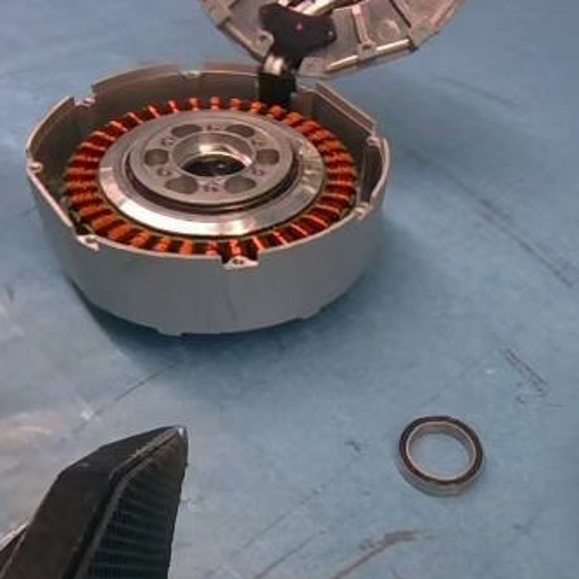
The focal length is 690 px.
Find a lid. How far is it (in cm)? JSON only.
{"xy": [317, 18], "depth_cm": 20.8}
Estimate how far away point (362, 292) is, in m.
0.198
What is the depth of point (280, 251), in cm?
15.9
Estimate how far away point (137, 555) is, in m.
0.083
